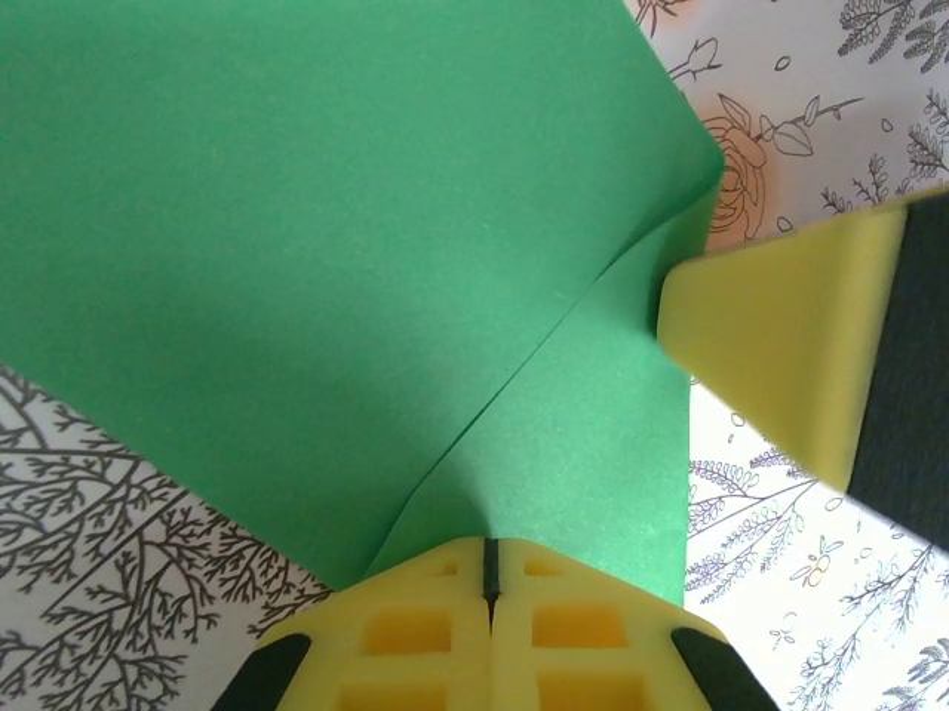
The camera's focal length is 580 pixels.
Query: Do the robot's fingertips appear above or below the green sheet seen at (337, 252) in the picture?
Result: Below.
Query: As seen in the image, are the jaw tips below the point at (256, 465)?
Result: Yes.
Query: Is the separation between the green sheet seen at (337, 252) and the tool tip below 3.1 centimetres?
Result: No.
